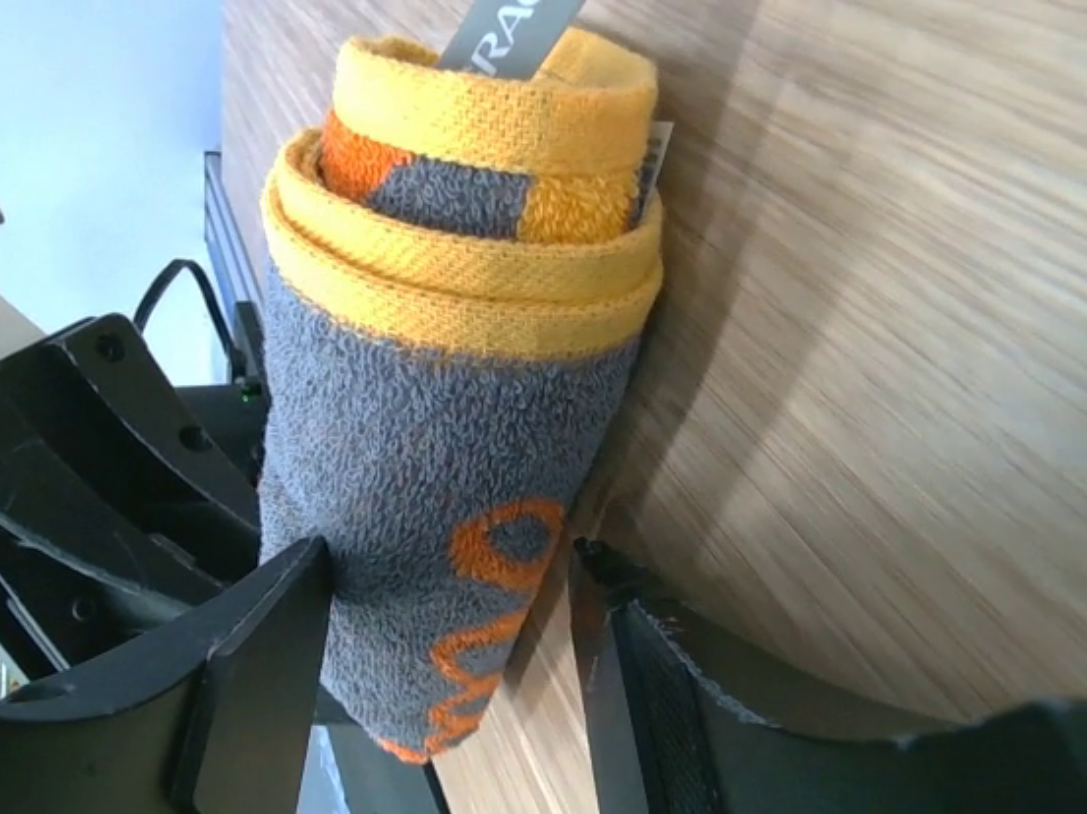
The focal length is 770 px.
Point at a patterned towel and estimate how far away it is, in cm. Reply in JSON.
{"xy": [468, 274], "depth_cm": 9.8}
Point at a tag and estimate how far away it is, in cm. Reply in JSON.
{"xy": [504, 40], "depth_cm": 10.5}
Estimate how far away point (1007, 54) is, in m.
0.075
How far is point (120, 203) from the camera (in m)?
0.624
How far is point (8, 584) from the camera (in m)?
0.184
